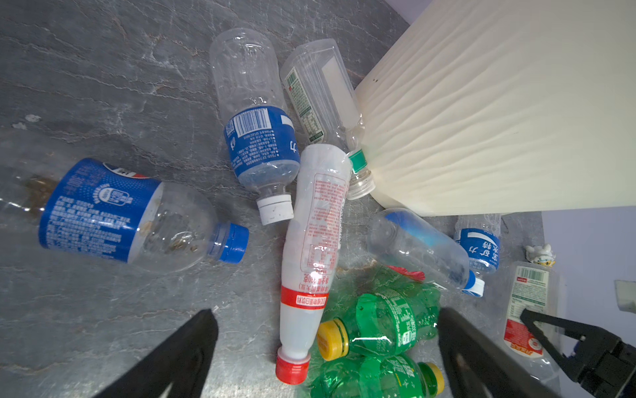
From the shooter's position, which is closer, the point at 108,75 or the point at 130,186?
the point at 130,186

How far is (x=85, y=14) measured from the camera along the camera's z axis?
189 mm

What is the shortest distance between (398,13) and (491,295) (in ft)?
1.762

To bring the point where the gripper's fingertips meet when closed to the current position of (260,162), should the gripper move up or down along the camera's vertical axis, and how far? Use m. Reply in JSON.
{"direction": "up", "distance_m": 0.076}

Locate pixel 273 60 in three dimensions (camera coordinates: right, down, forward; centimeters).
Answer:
(-4.6, -11.7, 20.8)

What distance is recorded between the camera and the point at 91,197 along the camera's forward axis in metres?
0.130

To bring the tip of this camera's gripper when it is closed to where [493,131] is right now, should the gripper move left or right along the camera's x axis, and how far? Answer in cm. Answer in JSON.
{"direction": "right", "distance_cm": 12.6}

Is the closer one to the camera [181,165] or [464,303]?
[181,165]

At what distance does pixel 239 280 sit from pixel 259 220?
0.186 feet

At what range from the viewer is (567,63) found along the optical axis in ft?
0.403

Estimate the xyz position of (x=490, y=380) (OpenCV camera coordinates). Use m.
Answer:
(0.049, 0.050, 0.065)

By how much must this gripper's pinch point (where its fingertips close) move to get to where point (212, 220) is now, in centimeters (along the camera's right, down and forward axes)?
(-8.4, -3.3, 7.9)

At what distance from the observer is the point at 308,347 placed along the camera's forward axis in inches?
8.12

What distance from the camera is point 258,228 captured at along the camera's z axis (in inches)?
9.13

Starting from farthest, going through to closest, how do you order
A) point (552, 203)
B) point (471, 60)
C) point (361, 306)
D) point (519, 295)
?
point (519, 295)
point (361, 306)
point (552, 203)
point (471, 60)

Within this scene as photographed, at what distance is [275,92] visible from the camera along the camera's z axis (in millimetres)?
199

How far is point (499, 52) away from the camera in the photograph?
0.147 m

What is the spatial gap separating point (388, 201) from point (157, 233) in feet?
0.823

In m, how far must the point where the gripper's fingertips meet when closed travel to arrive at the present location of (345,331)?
0.140

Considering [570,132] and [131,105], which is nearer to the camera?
[570,132]

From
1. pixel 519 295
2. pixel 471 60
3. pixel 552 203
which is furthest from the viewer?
pixel 519 295

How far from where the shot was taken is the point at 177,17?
0.740 ft

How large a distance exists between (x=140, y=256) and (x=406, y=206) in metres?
0.269

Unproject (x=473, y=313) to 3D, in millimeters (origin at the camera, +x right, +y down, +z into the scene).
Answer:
(264, 191, 390)

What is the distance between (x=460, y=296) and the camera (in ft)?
1.245

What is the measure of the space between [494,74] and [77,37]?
1.061 ft

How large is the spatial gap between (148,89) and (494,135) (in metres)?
0.292
